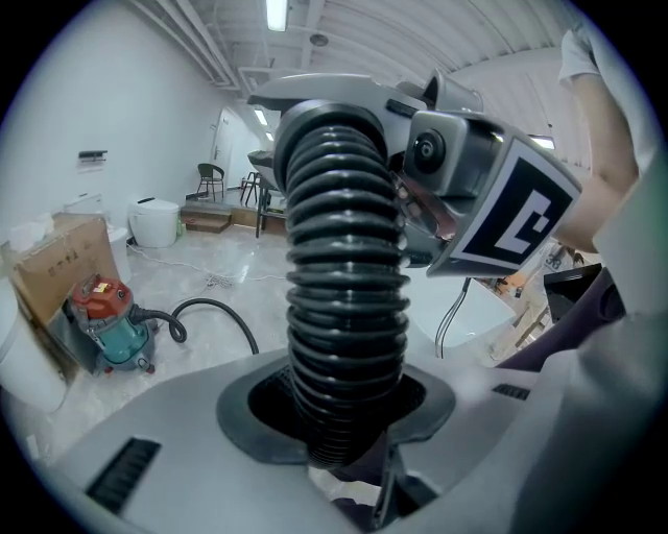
Query: Depth estimate for the spot at (225, 248), please.
a) 0.84 m b) 1.67 m
Result: b) 1.67 m
Query: Depth reading at the spot at (219, 355)?
a) 0.70 m b) 0.40 m
Result: a) 0.70 m
Query: How distant is the spot at (243, 236) from the spot at (225, 248)?
a) 0.81 m b) 0.49 m
Result: b) 0.49 m
Query: Depth-wise, the spot at (273, 281) or the spot at (194, 193): which comes first?
a) the spot at (273, 281) b) the spot at (194, 193)
Result: a) the spot at (273, 281)
Query: the camera and the spot at (243, 236) more than 3 m apart?
a) Yes b) No
Result: b) No
